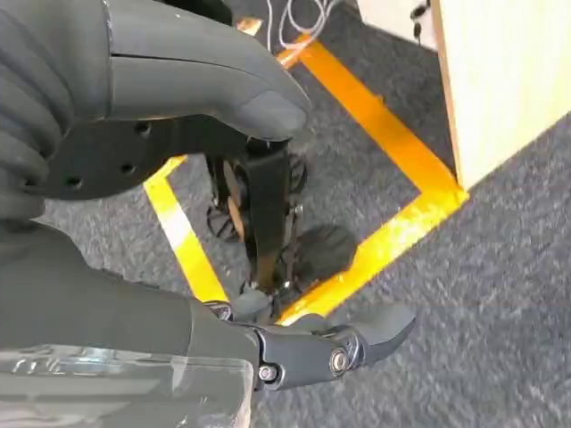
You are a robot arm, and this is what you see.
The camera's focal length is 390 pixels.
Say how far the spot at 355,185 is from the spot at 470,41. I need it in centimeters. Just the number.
36.4
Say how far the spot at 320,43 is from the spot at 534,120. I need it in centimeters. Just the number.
50.2
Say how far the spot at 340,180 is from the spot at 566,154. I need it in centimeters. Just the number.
35.8
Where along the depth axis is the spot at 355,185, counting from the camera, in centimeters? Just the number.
69.5
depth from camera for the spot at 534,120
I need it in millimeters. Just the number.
527
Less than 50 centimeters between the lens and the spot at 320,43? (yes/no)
no
